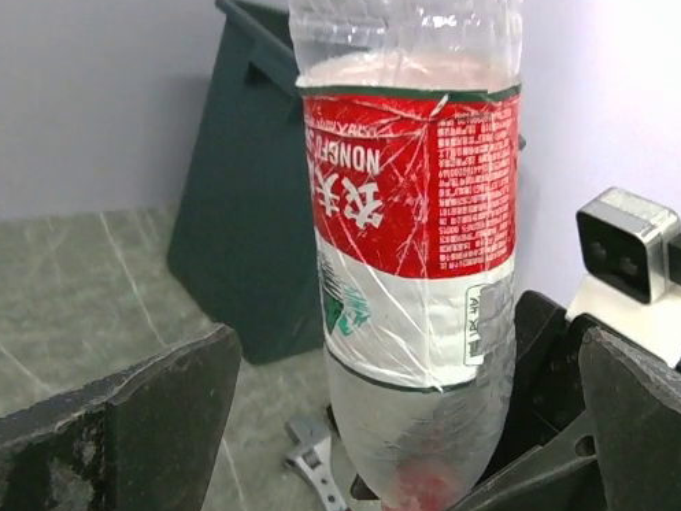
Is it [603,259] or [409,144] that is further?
[603,259]

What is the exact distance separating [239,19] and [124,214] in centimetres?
36.2

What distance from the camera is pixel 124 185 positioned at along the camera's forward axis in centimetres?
84.9

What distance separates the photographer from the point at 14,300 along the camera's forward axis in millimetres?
666

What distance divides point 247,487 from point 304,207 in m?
0.277

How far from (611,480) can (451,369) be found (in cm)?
5.7

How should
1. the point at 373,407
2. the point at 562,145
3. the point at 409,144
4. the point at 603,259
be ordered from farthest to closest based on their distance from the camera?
the point at 562,145, the point at 603,259, the point at 373,407, the point at 409,144

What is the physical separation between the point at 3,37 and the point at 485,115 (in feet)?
2.093

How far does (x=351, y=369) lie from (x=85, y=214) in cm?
74.3

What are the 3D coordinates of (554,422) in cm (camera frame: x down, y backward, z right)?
(7.6, -25.6, 9.7)

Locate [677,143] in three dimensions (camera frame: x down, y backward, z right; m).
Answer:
(-0.145, -0.702, 0.430)

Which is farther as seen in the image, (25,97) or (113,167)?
(113,167)

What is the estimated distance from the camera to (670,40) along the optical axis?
0.689 meters

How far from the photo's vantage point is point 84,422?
0.298 feet

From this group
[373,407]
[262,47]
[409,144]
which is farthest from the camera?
[262,47]

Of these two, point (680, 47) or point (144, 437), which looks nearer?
point (144, 437)

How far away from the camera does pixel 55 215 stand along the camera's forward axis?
0.803 meters

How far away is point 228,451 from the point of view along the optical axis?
60.6cm

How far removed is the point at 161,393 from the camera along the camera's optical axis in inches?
4.41

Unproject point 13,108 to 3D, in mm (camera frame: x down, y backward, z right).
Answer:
(-156, -691, -344)

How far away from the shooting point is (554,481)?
210mm

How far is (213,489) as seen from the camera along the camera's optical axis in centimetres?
56.5

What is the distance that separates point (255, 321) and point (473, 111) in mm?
572
